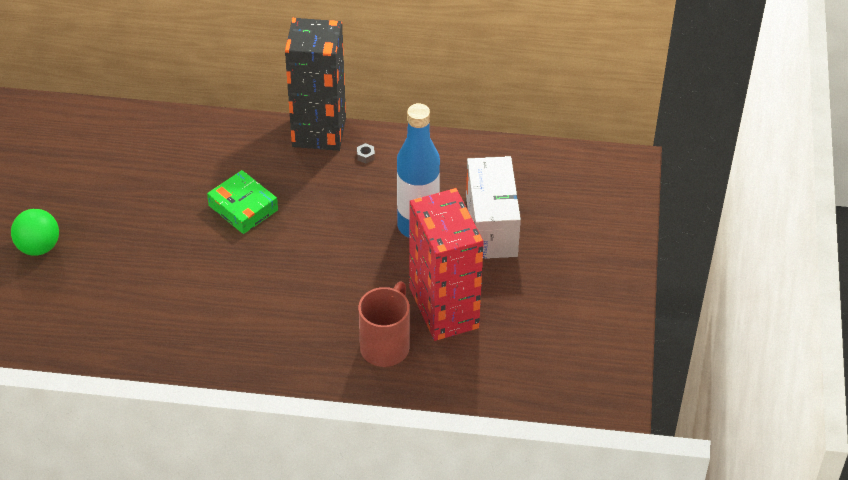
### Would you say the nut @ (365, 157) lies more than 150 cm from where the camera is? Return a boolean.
True

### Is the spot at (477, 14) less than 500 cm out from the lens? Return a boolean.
True

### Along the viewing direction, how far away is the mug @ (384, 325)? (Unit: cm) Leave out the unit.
223

